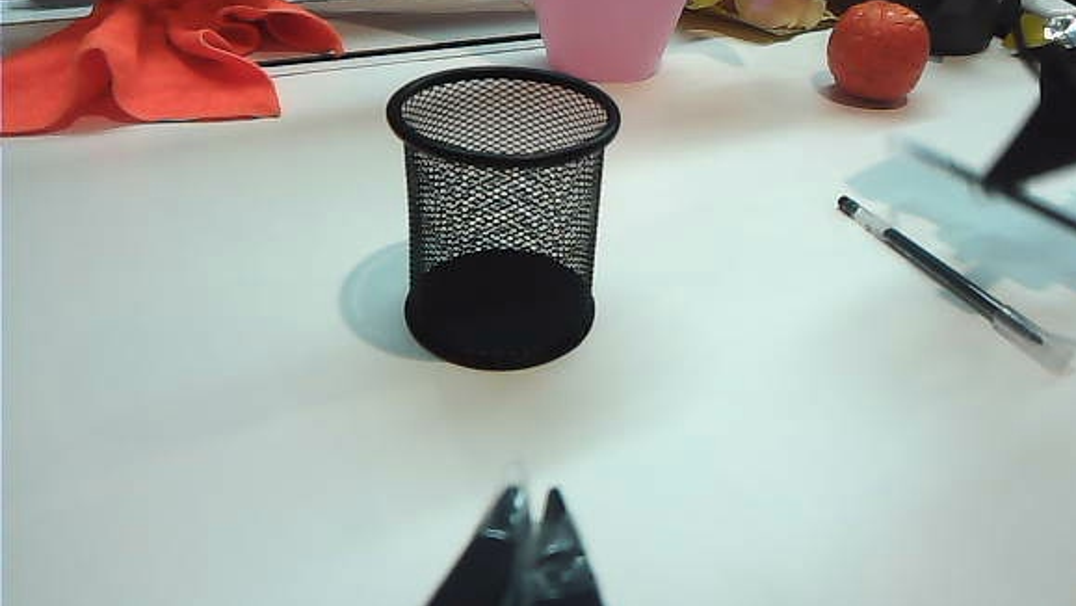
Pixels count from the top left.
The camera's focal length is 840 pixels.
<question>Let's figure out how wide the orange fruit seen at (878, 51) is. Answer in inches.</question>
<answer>Approx. 2.7in</answer>
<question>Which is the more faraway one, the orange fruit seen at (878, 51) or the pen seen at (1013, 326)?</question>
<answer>The orange fruit</answer>
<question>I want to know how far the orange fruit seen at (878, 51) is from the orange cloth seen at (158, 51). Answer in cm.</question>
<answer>Approx. 48.9cm</answer>
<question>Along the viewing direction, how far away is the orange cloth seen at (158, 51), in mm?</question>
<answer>Approx. 564mm</answer>
